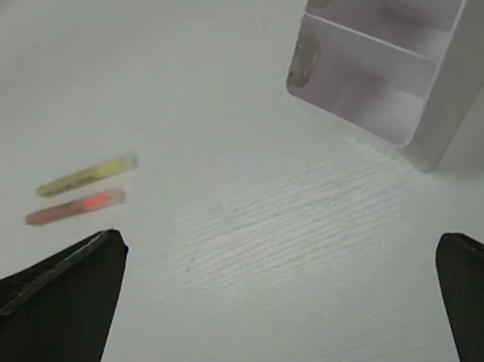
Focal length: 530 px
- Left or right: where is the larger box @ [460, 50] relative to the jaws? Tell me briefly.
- Right for the larger box @ [460, 50].
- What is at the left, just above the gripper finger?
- There are two slim tubes, one yellowish and one reddish.
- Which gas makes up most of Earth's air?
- Nitrogen
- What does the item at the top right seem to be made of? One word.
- Plastic
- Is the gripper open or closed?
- The gripper is open.
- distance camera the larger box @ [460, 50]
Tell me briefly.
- Estimated at 0.279 m.
